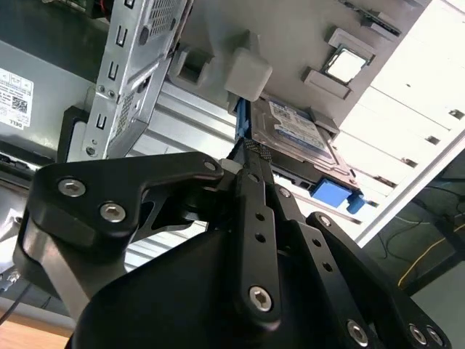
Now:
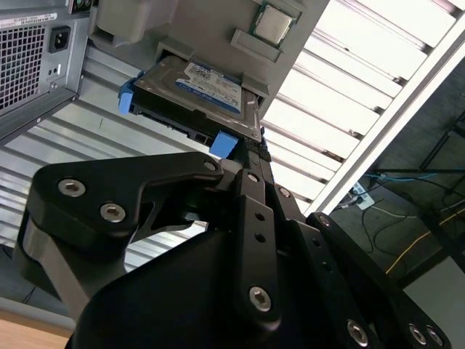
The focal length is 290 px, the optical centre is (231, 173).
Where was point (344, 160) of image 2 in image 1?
[396, 185]
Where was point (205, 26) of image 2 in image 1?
[280, 65]
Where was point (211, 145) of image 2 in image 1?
[312, 190]
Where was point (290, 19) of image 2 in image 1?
[363, 61]
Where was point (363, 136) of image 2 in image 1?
[416, 163]
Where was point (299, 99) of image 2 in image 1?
[359, 130]
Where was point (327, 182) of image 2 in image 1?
[377, 205]
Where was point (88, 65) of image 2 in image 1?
[160, 98]
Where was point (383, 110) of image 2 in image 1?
[437, 141]
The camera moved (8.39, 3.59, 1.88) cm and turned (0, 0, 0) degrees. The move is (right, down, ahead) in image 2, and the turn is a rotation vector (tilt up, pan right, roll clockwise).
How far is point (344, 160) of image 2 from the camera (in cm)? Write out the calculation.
Same point in image 1: (396, 185)
Lens distortion: small
With the camera's turn undone = (396, 185) rotated by (0, 0, 0) degrees = (396, 185)
Disparity in x = 396 − 344 = 52 px
Pixels from centre = 396 − 231 = 165 px
Depth = (focal length × move right − pixels from centre × move ahead) / disparity = (290 × 8.39 − 165 × 1.88) / 52 = (2433.1 − 310.2) / 52 = 2122.9 / 52 = 40.8 cm
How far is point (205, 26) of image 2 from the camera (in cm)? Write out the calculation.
Same point in image 1: (280, 65)
Lens distortion: small
With the camera's turn undone = (280, 65) rotated by (0, 0, 0) degrees = (280, 65)
Disparity in x = 280 − 205 = 75 px
Pixels from centre = 280 − 231 = 49 px
Depth = (focal length × move right − pixels from centre × move ahead) / disparity = (290 × 8.39 − 49 × 1.88) / 75 = (2433.1 − 92.12) / 75 = 2340.98 / 75 = 31.2 cm
